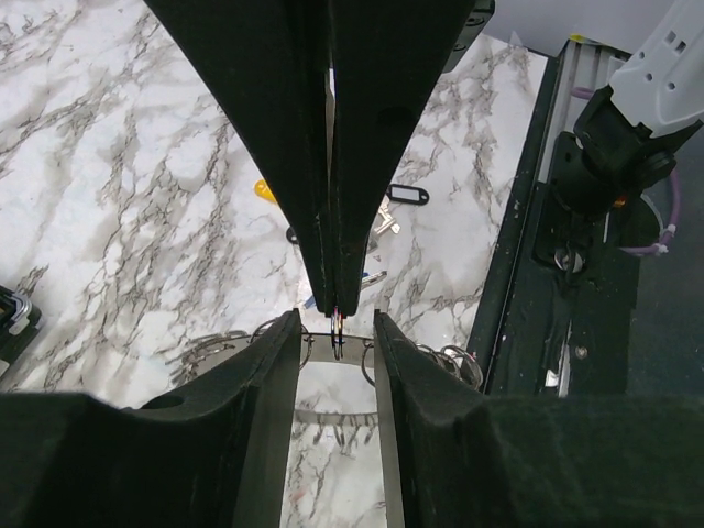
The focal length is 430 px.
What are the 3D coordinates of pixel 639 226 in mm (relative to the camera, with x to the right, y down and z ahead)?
(329, -50, 492)

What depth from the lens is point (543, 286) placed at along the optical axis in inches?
17.27

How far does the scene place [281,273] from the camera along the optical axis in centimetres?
40.7

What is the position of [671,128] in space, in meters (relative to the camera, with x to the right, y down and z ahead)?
(0.251, -0.112, 0.338)

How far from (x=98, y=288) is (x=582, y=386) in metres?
0.45

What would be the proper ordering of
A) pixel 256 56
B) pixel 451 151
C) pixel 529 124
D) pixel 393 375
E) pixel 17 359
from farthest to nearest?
pixel 529 124
pixel 451 151
pixel 17 359
pixel 393 375
pixel 256 56

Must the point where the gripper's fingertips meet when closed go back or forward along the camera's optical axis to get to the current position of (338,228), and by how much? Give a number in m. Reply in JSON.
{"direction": "back", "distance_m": 0.038}

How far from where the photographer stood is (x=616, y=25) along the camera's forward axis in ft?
1.97

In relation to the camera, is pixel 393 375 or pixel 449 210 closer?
pixel 393 375

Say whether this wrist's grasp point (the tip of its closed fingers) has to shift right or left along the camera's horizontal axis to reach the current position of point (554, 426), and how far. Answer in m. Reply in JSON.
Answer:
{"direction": "right", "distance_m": 0.021}

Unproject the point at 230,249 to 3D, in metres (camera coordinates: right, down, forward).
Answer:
(-0.119, -0.019, 0.412)

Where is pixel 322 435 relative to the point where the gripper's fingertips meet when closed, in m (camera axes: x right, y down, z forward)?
(-0.020, 0.115, 0.199)

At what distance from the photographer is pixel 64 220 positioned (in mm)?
404

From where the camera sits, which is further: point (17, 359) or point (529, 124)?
point (529, 124)

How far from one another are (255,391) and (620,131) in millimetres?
403

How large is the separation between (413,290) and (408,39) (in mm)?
360

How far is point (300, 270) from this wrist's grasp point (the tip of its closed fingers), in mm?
267

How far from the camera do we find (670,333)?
0.43 meters

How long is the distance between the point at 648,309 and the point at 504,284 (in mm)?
153

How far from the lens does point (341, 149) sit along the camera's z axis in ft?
0.29

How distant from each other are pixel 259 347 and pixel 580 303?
40.8 centimetres

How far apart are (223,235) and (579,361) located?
35.9 cm

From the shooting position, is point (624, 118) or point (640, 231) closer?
point (624, 118)

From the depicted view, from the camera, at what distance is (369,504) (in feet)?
1.08

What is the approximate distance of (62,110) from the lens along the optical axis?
1.516 feet

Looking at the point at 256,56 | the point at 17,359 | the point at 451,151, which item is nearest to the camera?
the point at 256,56

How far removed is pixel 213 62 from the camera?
7.2 cm
